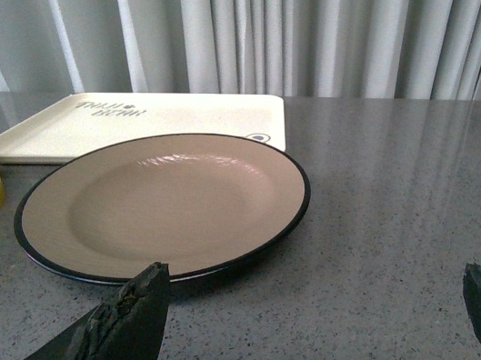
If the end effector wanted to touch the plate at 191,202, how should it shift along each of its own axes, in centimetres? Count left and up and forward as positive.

(9, -11, 21)

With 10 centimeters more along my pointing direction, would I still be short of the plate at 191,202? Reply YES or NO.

YES

